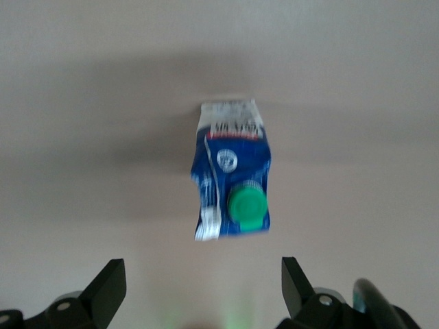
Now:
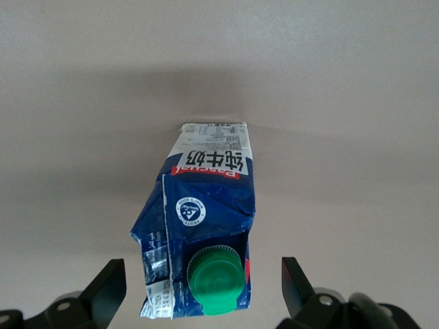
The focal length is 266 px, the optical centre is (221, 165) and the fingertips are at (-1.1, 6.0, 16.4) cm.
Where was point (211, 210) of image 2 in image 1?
[241, 158]
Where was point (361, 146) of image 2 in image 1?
[352, 113]
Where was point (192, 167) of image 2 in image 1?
[222, 133]
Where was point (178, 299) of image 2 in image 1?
[222, 220]
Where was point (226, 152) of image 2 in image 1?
[244, 121]
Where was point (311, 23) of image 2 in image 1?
[304, 12]
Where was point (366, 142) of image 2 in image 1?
[356, 109]
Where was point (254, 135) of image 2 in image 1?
[261, 110]
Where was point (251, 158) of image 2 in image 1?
[263, 125]
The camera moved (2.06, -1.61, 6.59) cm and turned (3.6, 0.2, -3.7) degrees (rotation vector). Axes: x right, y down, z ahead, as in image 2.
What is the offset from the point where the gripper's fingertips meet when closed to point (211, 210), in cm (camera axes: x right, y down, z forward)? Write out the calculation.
Match in image 1: (241, 158)
Lens distortion: small
With the camera's turn undone = (241, 158) rotated by (-3.6, -0.2, 3.7) degrees = (240, 176)
Parallax in y = 176 - 210 = -34 px
Pixels from centre = 176 - 165 = 11 px
Depth = (focal length · move down - pixels from centre · move ahead) / parallax = (266 · (-1.61) - 11 · 6.59) / (-34) = (-428.26 - 72.49) / (-34) = -500.75 / (-34) = 14.7 cm
Right of the camera = (x - centre x) · depth / focal length = (211 - 221) · 14.7 / 266 = -0.6 cm
Down from the camera = (y - centre y) · depth / focal length = (210 - 165) · 14.7 / 266 = 2.5 cm
Offset = (right, down, depth) - fingertips = (-0.6, 2.5, 14.7) - (-1.1, 6.0, 16.4) = (0.5, -3.5, -1.7) cm
Would closing now pinch that exact spot? no
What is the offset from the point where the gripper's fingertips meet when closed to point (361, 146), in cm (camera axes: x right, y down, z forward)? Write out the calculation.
Match in image 1: (352, 113)
Lens distortion: small
With the camera's turn undone = (352, 113) rotated by (-3.6, -0.2, 3.7) degrees = (352, 139)
Parallax in x = 352 - 361 = -9 px, too small to triangulate
Depth by eye ≈ 31.7 cm
Right of the camera = (x - centre x) · depth / focal length = (361 - 221) · 31.7 / 266 = 16.7 cm
Down from the camera = (y - centre y) · depth / focal length = (146 - 165) · 31.7 / 266 = -2.3 cm
Offset = (right, down, depth) - fingertips = (16.7, -2.3, 31.7) - (-1.1, 6.0, 16.4) = (17.8, -8.3, 15.3) cm
Would closing now pinch that exact spot? no
